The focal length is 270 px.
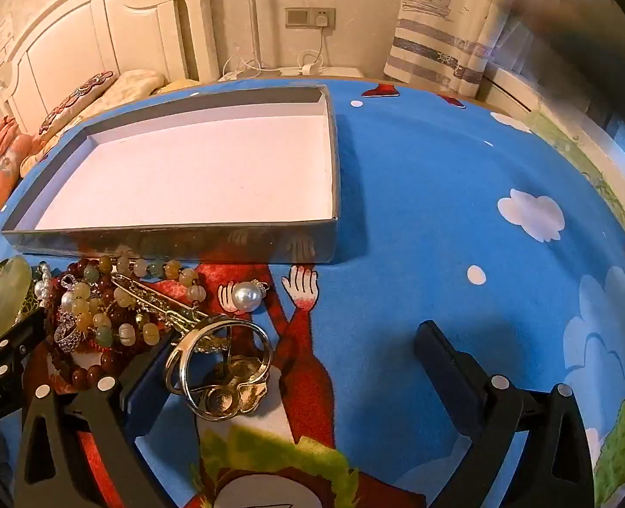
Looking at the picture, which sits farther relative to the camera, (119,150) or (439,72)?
(439,72)

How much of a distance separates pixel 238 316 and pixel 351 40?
102.4 centimetres

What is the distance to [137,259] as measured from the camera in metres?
0.126

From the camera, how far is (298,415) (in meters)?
0.092

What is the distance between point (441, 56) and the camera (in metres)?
0.482

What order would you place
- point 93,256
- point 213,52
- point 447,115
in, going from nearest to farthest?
1. point 93,256
2. point 447,115
3. point 213,52

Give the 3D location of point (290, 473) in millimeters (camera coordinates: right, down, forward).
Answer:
(-8, 86, 78)

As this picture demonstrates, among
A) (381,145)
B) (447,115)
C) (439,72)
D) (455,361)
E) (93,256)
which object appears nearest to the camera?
(455,361)

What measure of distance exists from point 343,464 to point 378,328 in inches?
2.46

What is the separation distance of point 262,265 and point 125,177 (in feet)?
0.519

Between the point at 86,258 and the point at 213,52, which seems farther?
the point at 213,52

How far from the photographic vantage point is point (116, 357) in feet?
0.299

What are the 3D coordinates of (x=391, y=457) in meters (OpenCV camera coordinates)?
(0.032, 0.082, 0.081)

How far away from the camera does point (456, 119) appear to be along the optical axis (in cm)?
24.8

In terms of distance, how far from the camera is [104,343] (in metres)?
0.086

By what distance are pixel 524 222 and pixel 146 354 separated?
24.3 cm

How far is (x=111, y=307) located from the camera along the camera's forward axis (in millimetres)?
98

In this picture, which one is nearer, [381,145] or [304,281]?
[304,281]

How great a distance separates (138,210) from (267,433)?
0.161m

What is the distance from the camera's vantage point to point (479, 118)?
26.3cm

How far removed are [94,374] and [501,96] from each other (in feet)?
2.100

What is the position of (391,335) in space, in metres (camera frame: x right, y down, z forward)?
(0.036, 0.037, 0.113)

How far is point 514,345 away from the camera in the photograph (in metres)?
0.105
